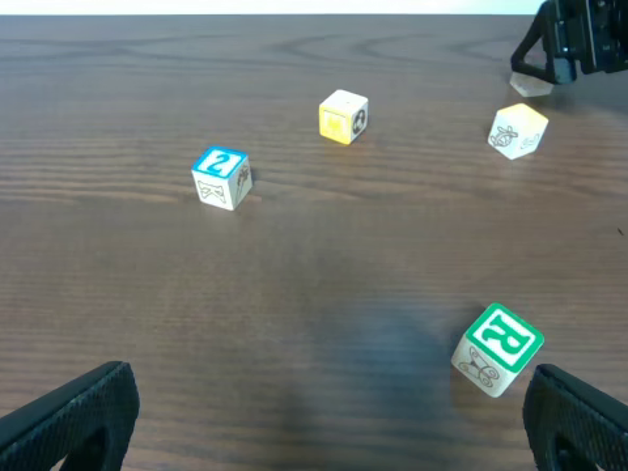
forward gap from the jaw tips along the gripper's axis to the pale block @ (221,170):
20.5cm
the pale block @ (221,170) horizontal side vs hand:
left
